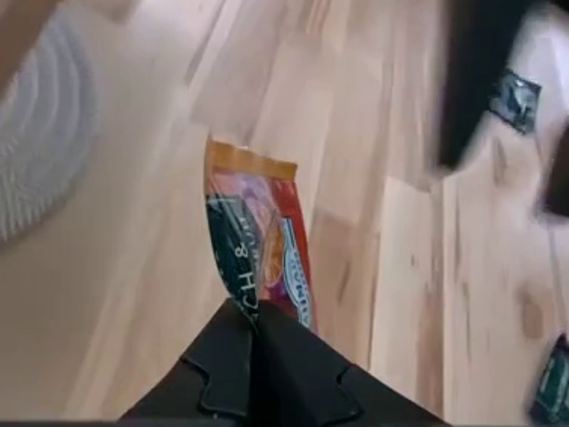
What's the range from the camera to the orange sachet at pixel 255,245 (centimeters)? A rough figure will do. Format: JSON
Answer: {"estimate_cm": 10}
How far away does the round woven mat at pixel 15,145 sit from the point where this was shot (centimeters)? A rough figure will do. Format: JSON
Answer: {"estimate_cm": 20}
Give me the range from the camera to the spot at pixel 477,368. I need it in centimeters. A rough figure will do. Format: JSON
Answer: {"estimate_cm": 28}
